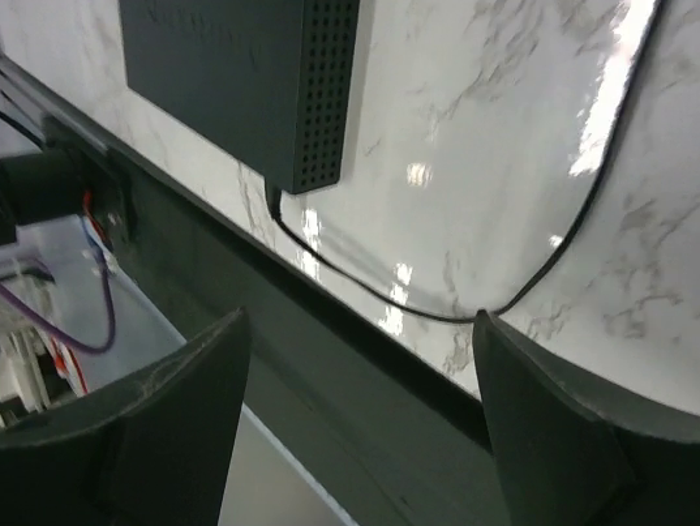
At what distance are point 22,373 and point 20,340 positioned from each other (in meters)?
0.100

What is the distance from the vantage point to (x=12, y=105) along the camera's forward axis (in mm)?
623

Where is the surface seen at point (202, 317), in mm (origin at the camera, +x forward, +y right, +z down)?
(371, -106, 39)

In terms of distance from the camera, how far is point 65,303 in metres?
0.735

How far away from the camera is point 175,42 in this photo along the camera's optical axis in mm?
236

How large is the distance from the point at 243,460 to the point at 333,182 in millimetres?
277

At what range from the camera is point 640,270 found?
136 mm

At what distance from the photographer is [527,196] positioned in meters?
0.155

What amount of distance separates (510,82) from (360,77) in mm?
64

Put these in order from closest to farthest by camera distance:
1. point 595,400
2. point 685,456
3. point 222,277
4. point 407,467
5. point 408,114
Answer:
point 685,456, point 595,400, point 408,114, point 407,467, point 222,277

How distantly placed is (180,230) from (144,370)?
0.268 metres

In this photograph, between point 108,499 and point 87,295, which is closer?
point 108,499

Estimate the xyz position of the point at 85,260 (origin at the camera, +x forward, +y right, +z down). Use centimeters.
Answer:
(58.0, -29.8, -0.3)

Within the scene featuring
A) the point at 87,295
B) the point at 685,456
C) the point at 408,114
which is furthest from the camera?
the point at 87,295

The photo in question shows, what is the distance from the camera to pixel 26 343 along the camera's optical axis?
3.805ft

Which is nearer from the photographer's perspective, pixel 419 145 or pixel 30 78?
pixel 419 145

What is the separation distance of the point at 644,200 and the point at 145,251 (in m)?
0.376

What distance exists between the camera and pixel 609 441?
66 millimetres

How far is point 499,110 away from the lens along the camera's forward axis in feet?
0.501

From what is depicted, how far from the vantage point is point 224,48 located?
208mm

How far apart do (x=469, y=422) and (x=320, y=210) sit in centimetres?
11.2

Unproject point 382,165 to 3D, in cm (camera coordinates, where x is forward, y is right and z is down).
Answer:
(19.7, 1.3, -3.8)
